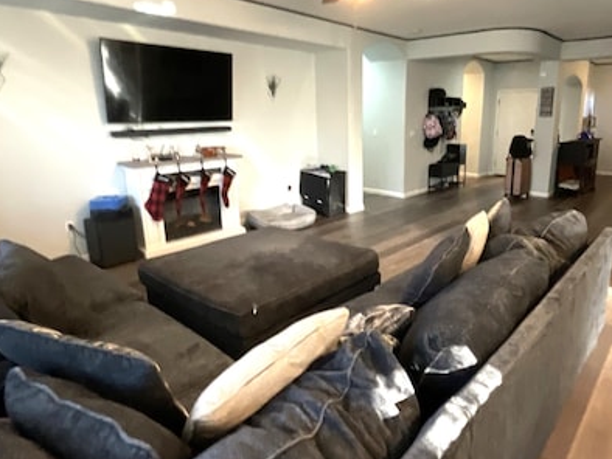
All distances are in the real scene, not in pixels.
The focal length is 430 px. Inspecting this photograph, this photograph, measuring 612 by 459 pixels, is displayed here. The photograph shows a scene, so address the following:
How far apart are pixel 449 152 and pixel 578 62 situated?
2698 millimetres

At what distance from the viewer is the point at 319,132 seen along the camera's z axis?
19.7 feet

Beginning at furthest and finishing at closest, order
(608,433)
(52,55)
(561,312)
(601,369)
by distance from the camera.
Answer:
(52,55)
(601,369)
(608,433)
(561,312)

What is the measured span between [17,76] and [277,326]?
323 centimetres

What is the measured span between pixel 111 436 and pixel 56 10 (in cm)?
403

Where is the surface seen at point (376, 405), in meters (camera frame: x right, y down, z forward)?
(0.17, 0.40, 1.00)

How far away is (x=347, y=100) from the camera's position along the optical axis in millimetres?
5461

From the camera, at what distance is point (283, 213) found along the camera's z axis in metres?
5.43

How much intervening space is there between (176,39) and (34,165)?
180 centimetres

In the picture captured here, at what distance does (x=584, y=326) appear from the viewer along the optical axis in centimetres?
195

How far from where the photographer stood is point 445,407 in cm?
101

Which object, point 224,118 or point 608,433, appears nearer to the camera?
point 608,433

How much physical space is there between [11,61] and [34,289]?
289 cm

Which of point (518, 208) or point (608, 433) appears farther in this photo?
point (518, 208)

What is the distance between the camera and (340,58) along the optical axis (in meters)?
5.38

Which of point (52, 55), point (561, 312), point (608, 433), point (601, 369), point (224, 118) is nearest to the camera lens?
point (561, 312)

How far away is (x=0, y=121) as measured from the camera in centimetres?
383

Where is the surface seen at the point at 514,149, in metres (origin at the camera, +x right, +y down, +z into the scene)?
(3.27, -1.25, 6.24)

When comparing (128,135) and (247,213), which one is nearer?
(128,135)

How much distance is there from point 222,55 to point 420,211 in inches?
125

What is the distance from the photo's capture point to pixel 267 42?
5090 mm

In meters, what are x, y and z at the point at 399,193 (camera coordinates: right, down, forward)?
(1.56, -0.61, 6.81)

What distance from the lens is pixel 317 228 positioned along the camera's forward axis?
524 centimetres
